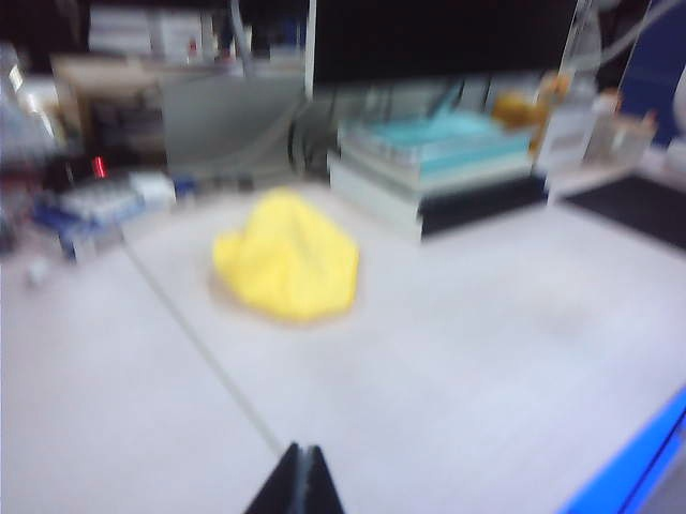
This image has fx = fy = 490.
the rag @ (286, 267) observed depth: 48.9 cm
the point at (278, 73) depth from viewpoint: 73.4 cm
depth reading for the point at (271, 78): 71.8 cm
3D distance between the point at (407, 395) and the rag @ (286, 267): 17.6 cm
shallower of the point at (307, 63) and the point at (407, 395): the point at (407, 395)
3D dist the point at (271, 78) to the point at (278, 73): 2.2 cm
the point at (162, 81) range from camera: 62.7 cm
